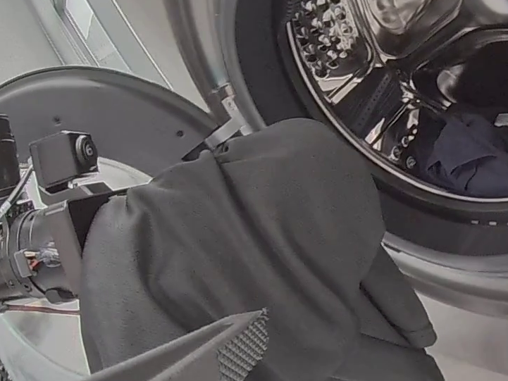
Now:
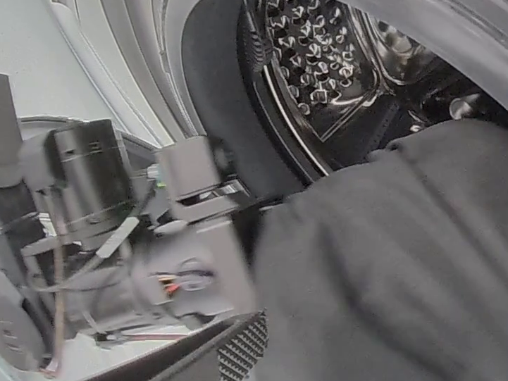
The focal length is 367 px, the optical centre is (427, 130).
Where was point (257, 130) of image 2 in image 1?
[281, 80]
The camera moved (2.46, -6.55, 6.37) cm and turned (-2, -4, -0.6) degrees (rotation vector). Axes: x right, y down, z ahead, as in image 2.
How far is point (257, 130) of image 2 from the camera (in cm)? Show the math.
In image 1: (281, 80)
Lens distortion: too large to triangulate
Depth ≈ 30.1 cm
